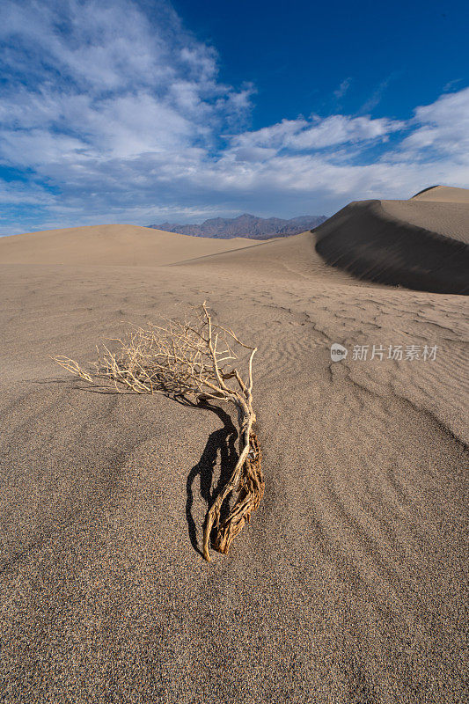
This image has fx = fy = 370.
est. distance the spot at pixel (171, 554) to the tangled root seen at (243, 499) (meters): 0.122
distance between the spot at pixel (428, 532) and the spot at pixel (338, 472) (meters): 0.150
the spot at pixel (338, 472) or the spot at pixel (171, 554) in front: spot at pixel (171, 554)
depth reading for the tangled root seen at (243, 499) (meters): 0.540
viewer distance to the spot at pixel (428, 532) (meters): 0.525
